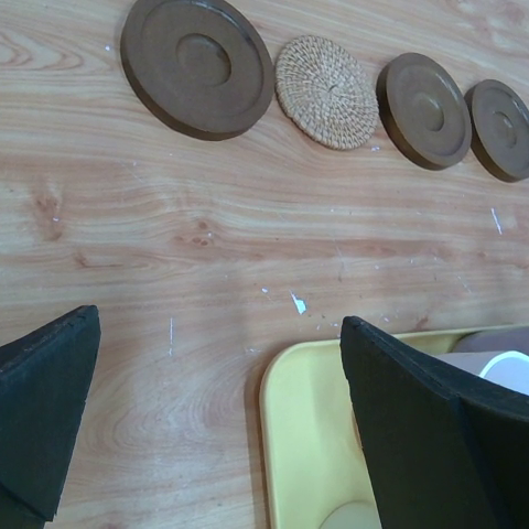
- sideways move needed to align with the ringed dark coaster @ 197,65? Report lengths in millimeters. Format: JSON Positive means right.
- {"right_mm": -19}
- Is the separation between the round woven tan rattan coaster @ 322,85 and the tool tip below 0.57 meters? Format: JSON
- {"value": true}
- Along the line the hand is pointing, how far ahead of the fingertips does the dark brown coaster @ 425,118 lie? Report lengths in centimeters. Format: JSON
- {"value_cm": 27.3}
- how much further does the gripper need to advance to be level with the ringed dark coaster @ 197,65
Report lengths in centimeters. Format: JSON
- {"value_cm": 21.0}
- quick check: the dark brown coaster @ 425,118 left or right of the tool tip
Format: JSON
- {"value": "right"}
